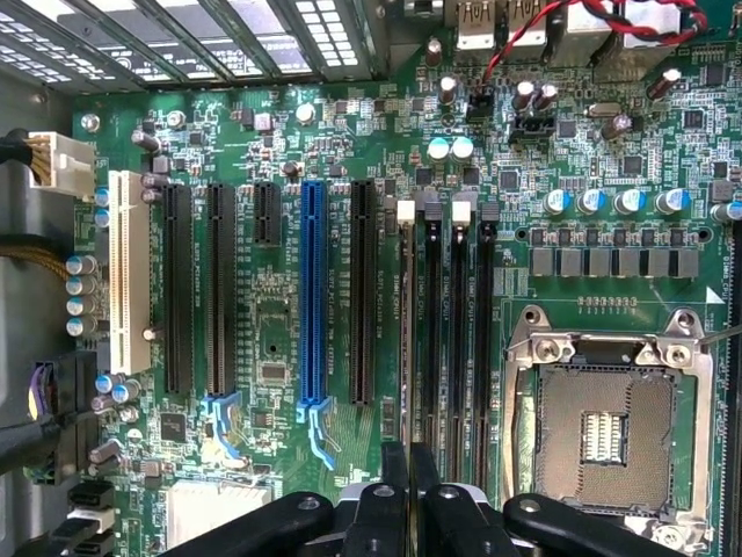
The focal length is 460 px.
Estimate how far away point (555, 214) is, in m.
0.176
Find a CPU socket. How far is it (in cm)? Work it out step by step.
Pixel: (603, 429)
Opposite edges: (504, 426), (710, 432)
Size in pixels = √((710 - 504)² + (432 - 426)²) = 206 px
Actual size ≈ 7.7 cm
Distance = focal length × actual size / size in pixels = 460 × 7.7 / 206 = 17.2 cm
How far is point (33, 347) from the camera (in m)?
0.196
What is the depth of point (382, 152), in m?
0.188
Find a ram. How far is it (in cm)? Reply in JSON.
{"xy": [407, 325], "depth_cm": 18.5}
